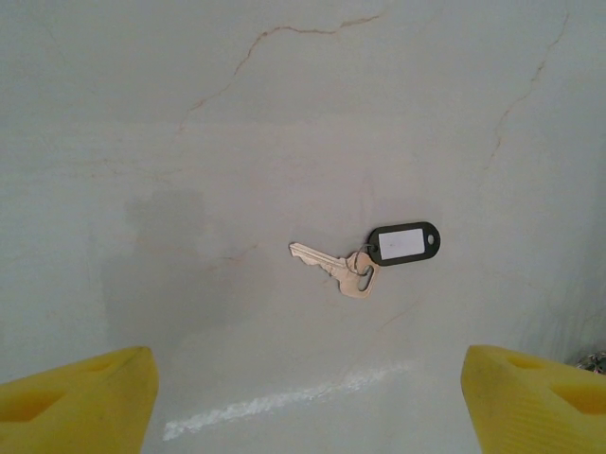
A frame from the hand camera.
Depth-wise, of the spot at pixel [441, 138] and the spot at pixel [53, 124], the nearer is the spot at pixel [53, 124].
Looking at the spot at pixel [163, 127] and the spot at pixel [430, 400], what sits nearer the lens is the spot at pixel [163, 127].
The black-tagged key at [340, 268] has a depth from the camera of 20 centimeters.
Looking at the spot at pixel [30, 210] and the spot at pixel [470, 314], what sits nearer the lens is the spot at pixel [30, 210].
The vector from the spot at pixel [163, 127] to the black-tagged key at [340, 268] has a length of 11 centimeters.
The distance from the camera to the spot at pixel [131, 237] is 17 centimeters.
